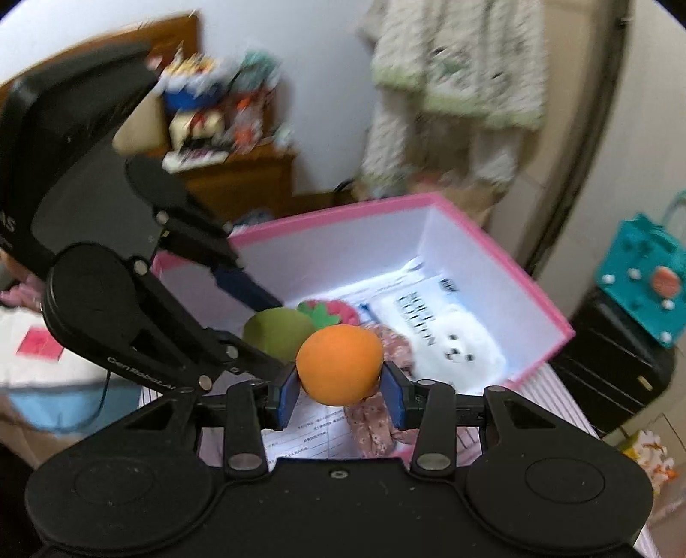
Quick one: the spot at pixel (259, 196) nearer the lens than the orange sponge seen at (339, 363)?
no
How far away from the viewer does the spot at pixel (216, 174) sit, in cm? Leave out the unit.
93.7
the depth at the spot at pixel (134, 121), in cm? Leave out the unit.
84.1
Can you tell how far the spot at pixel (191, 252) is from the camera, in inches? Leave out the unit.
7.0
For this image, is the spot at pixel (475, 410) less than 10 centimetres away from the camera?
yes
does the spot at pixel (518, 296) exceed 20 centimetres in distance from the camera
yes
